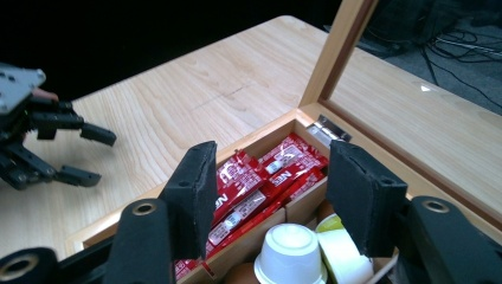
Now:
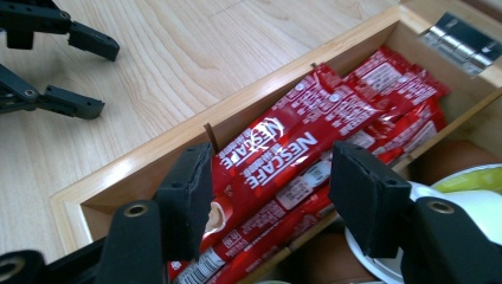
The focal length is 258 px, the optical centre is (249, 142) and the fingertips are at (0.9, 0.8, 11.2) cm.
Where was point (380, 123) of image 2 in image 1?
[272, 186]
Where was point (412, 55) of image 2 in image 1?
[307, 139]
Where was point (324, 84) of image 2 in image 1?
[239, 163]
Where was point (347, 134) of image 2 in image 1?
[244, 194]
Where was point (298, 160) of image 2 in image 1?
[218, 211]
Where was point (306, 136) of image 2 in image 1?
[223, 196]
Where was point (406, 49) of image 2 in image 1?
[304, 136]
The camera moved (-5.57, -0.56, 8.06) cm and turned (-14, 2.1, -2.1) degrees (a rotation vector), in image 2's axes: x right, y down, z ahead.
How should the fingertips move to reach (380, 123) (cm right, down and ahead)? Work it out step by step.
Match in image 1: (272, 186)
Lens distortion: small
With the camera's turn undone = (272, 186) rotated by (14, -2.1, 2.1) degrees = (262, 123)
Shift in x = 262 - 380 = -118 px
Pixels from centre = 262 - 249 = 13 px
Depth = (focal length × move right - pixels from centre × move ahead) / shift = (258 × (-5.57) - 13 × 8.06) / (-118) = (-1437.06 - 104.78) / (-118) = -1541.84 / (-118) = 13.1 cm
Right of the camera = (x - centre x) × depth / focal length = (380 - 249) × 13.1 / 258 = 6.7 cm
Down from the camera = (y - centre y) × depth / focal length = (123 - 142) × 13.1 / 258 = -1.0 cm
Offset = (right, down, depth) - fingertips = (6.7, -1.0, 13.1) - (0.9, 0.8, 11.2) = (5.8, -1.8, 1.9) cm
Between the fingers? no
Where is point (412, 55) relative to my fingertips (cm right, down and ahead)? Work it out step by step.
Match in image 1: (307, 139)
Lens distortion: small
With the camera's turn undone = (307, 139) rotated by (14, -2.1, 2.1) degrees = (300, 77)
Shift in x = 300 - 412 = -112 px
Pixels from centre = 300 - 249 = 51 px
Depth = (focal length × move right - pixels from centre × move ahead) / shift = (258 × (-5.57) - 51 × 8.06) / (-112) = (-1437.06 - 411.06) / (-112) = -1848.12 / (-112) = 16.5 cm
Right of the camera ≈ 10.5 cm
Down from the camera ≈ -5.7 cm
Offset = (right, down, depth) - fingertips = (10.5, -5.7, 16.5) - (0.9, 0.8, 11.2) = (9.6, -6.5, 5.3) cm
Between the fingers? no
